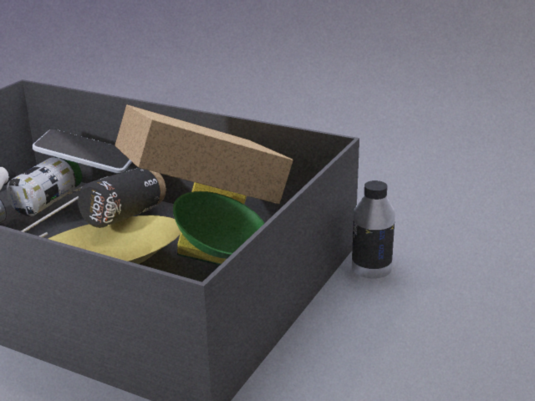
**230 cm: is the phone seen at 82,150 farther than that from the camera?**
No.

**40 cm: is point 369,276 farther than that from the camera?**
Yes.

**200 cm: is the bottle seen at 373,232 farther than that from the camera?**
No.

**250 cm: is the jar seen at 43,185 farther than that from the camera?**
No.

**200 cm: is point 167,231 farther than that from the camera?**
No.

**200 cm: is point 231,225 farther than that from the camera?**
No.

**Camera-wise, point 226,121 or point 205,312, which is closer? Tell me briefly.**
Going with point 205,312.

